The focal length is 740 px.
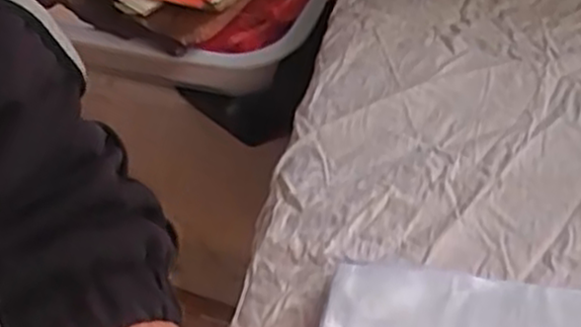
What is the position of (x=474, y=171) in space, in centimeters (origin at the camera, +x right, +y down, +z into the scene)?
(10.8, 0.5, 42.2)

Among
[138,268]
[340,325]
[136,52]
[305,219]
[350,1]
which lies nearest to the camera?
[138,268]

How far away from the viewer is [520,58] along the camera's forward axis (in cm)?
48.9

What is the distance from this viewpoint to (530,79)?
1.565 ft

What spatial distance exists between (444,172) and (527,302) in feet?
0.323

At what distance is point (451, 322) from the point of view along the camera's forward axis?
34.7cm

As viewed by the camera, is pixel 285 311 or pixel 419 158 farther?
pixel 419 158

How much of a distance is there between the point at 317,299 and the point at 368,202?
0.067 meters

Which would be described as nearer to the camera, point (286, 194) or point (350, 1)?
point (286, 194)

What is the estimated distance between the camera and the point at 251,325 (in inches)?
14.96

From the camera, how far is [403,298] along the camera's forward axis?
35.3 centimetres

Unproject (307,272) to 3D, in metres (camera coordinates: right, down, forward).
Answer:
(0.010, 0.058, 0.394)

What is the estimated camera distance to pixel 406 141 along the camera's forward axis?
1.485 ft

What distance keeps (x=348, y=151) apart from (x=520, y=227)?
0.114 meters

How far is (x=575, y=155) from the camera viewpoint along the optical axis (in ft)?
1.404

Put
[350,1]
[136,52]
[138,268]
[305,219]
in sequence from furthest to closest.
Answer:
1. [136,52]
2. [350,1]
3. [305,219]
4. [138,268]

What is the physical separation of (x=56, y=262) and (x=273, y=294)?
0.140m

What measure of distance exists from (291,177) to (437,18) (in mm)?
176

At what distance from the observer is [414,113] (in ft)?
1.523

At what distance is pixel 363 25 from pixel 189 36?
0.503 ft

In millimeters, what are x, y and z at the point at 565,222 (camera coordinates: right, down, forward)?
(153, 33, 397)

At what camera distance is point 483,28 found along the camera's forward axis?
517 millimetres

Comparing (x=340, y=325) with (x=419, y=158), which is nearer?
(x=340, y=325)
